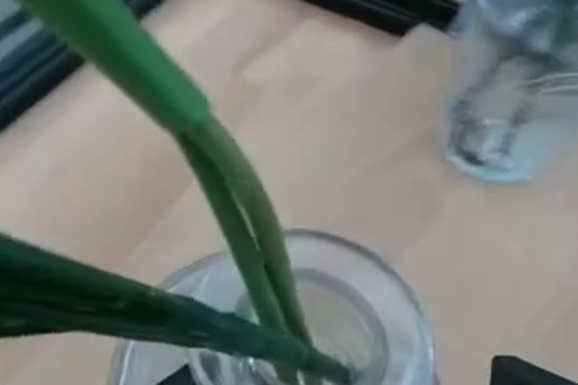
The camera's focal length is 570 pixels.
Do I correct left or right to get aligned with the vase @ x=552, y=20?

Right.

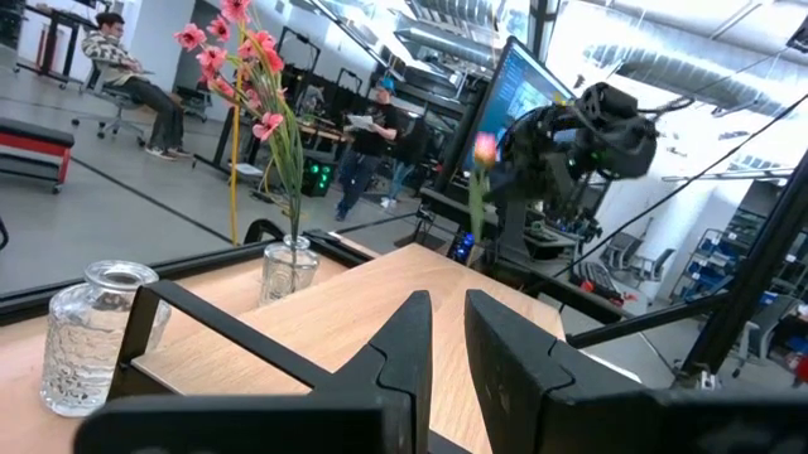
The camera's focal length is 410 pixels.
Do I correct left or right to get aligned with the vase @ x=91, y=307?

Left.

